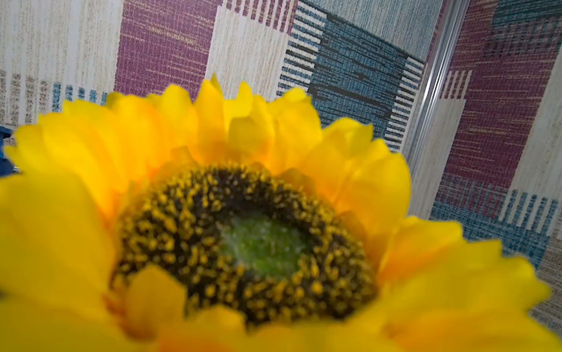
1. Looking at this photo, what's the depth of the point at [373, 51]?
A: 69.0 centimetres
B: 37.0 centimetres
A
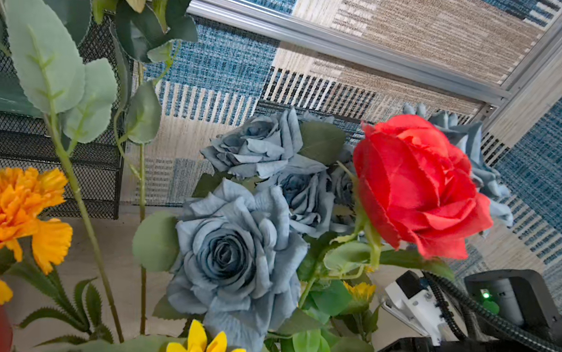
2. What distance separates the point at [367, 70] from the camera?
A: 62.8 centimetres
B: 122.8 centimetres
A
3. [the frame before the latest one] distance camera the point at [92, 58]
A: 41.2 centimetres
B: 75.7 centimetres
A
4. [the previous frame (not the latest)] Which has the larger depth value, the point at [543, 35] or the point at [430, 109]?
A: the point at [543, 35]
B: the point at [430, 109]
B
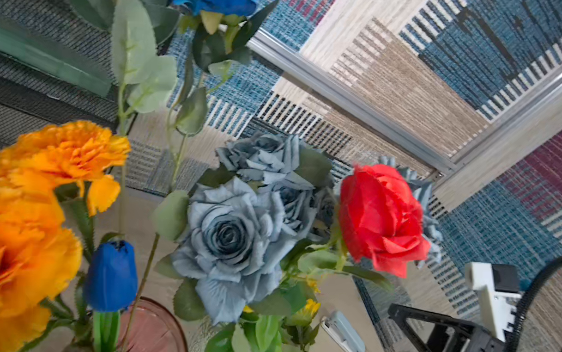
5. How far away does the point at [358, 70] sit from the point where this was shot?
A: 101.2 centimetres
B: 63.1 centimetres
B
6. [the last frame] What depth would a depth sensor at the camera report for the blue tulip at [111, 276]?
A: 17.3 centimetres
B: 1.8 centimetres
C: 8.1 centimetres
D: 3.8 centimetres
A
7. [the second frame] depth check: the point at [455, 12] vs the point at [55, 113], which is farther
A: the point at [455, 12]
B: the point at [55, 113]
A
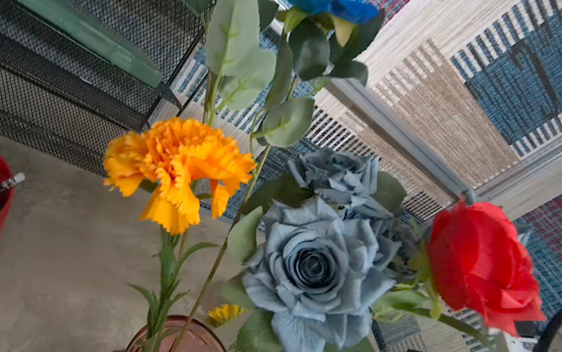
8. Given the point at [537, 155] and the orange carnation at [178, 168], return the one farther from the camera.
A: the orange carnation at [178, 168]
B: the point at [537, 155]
B
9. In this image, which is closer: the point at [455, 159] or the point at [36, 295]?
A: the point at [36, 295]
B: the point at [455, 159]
A
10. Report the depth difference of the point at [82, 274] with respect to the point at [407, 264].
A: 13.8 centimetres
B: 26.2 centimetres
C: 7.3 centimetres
A
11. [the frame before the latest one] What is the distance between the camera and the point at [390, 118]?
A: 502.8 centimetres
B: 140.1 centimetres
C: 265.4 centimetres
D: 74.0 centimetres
D
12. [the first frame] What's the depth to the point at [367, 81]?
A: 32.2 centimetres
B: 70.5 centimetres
B
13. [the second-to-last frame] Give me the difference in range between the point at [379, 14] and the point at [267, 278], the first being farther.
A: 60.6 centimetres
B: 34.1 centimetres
B
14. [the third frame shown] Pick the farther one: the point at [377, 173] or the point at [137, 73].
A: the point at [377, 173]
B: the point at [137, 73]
A
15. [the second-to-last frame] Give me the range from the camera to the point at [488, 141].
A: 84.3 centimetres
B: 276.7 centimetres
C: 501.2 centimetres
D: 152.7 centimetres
A
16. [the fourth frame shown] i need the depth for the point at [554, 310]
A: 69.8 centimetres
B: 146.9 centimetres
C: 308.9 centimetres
A
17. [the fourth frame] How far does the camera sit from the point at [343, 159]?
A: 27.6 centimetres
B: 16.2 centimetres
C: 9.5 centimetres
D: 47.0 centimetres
A
